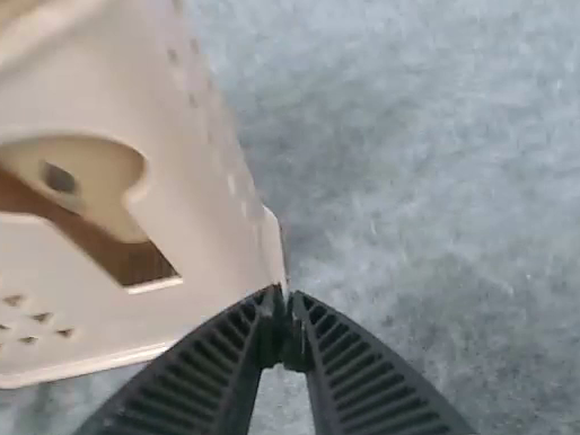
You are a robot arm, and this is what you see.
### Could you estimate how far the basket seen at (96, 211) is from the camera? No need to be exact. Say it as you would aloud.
One hundred seventy-one millimetres.

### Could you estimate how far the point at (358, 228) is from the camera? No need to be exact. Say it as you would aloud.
Two hundred thirty-nine millimetres.

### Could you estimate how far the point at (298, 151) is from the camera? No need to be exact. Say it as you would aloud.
Two hundred seventy-five millimetres.

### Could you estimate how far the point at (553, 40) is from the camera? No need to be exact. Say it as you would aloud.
Two hundred eighty millimetres.

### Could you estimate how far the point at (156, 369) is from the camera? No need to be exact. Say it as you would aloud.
Ninety-six millimetres.

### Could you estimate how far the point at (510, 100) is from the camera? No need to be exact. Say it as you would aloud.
Two hundred sixty-two millimetres.

